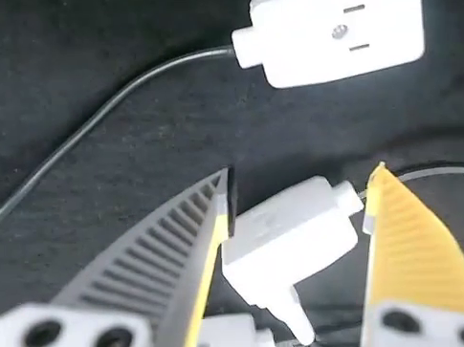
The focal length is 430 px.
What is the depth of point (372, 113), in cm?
16.5
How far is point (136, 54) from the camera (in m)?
0.150
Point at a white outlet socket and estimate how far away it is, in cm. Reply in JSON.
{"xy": [339, 25], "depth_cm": 12.8}
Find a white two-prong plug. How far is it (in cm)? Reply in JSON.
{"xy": [290, 237], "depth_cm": 16.3}
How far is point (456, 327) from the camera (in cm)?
7.1
